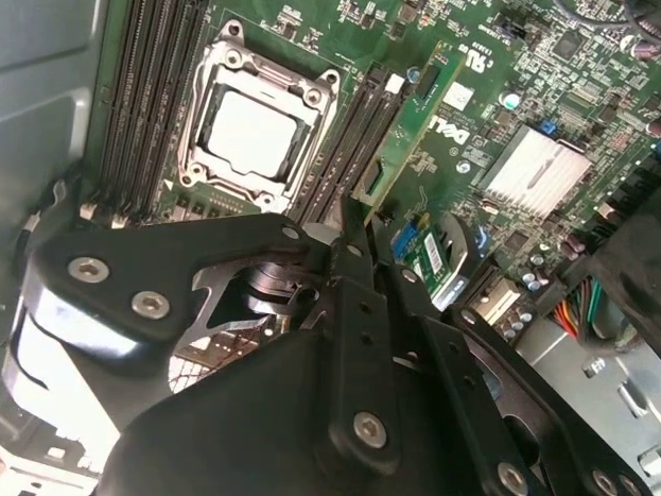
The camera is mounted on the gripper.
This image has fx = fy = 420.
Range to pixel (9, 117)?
approx. 18.0 cm
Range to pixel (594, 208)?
approx. 26.4 cm
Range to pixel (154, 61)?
approx. 22.5 cm
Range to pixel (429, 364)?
approx. 9.3 cm
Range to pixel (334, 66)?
approx. 22.5 cm
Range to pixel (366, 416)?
approx. 6.8 cm
